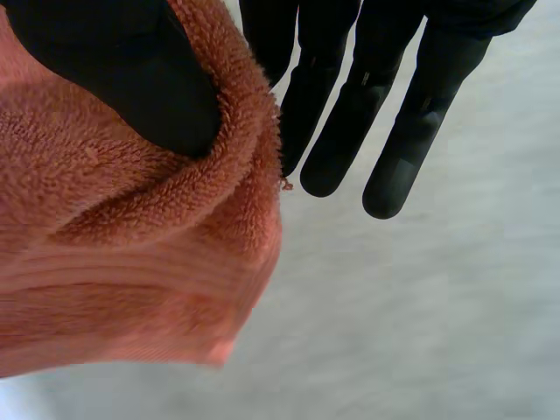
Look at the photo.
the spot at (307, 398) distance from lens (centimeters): 47.7
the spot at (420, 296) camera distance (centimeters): 46.6
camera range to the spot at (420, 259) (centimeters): 46.0
